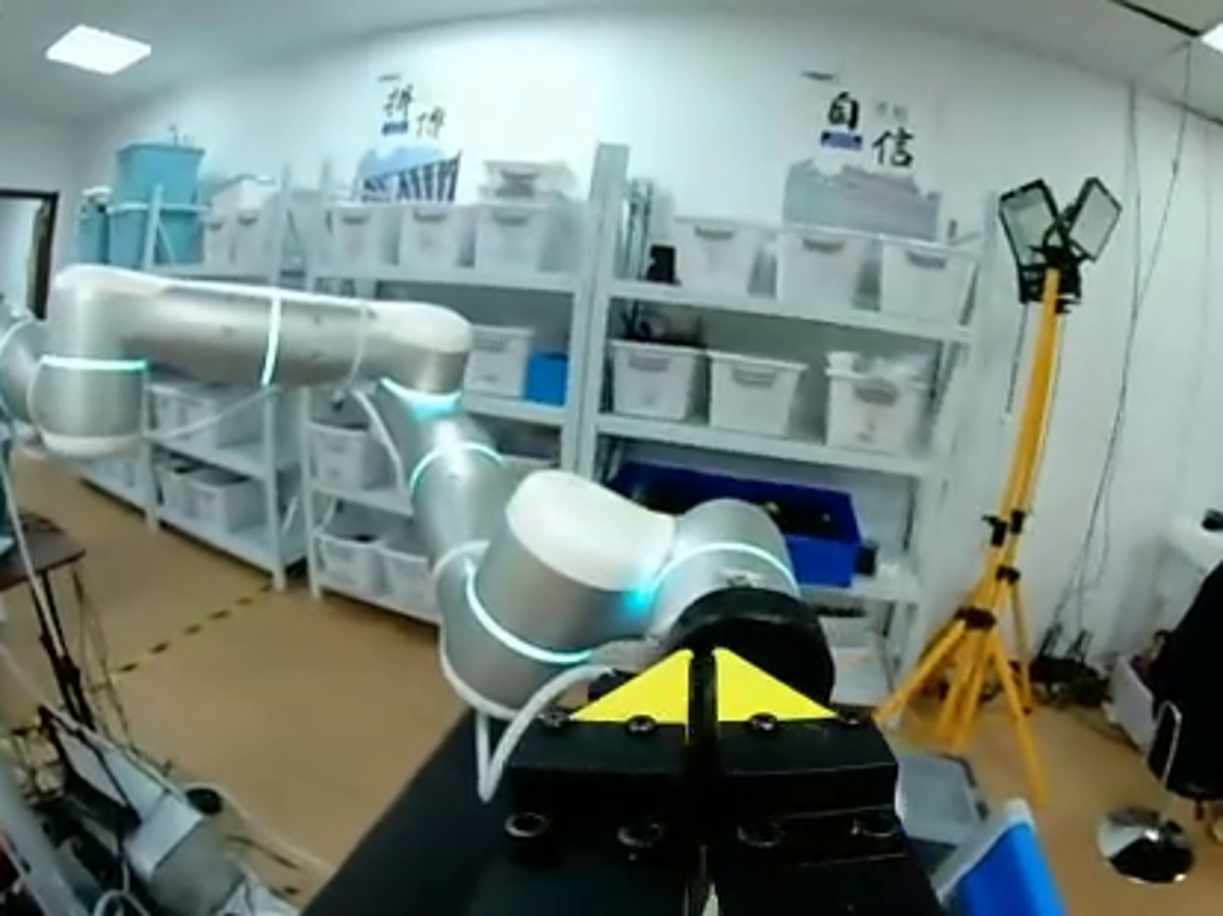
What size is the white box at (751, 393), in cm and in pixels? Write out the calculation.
Real size ≈ 24.8 cm
Endpoints: (711, 388), (793, 400)
Size in the image = √((793 - 711)² + (400 - 388)²) = 83 px
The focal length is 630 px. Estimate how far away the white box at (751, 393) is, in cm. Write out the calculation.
Depth = focal length · real size / size in the image = 630 · 24.8 / 83 = 188.2 cm
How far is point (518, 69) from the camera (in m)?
2.295
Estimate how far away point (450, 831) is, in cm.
52.1
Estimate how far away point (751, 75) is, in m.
2.188
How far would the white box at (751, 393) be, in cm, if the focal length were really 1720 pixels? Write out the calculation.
Depth = focal length · real size / size in the image = 1720 · 24.8 / 83 = 513.9 cm
